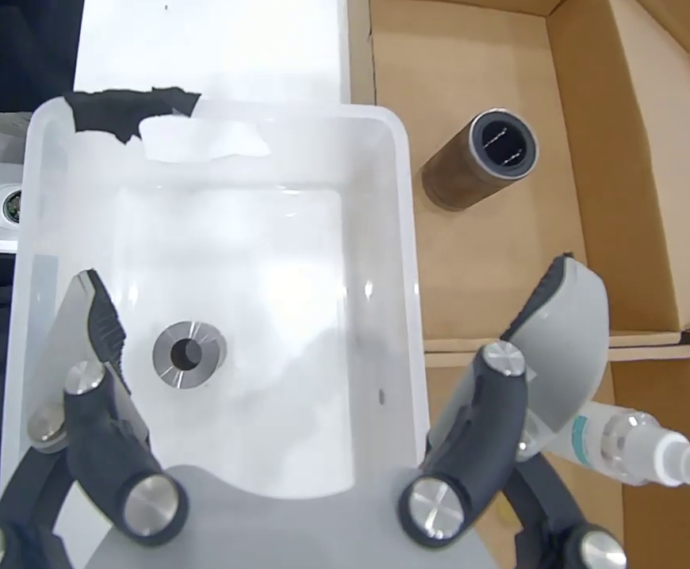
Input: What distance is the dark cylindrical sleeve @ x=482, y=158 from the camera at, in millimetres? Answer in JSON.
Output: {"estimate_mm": 242}
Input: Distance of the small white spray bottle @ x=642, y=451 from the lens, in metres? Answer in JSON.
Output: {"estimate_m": 0.20}
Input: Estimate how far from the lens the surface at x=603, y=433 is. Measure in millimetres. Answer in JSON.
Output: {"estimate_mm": 224}
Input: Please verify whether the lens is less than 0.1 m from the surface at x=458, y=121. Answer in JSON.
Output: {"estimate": false}
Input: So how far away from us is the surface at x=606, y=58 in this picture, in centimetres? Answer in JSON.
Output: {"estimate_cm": 30}
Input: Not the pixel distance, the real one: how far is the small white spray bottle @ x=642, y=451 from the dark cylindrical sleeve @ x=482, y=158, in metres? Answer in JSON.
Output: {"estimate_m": 0.18}
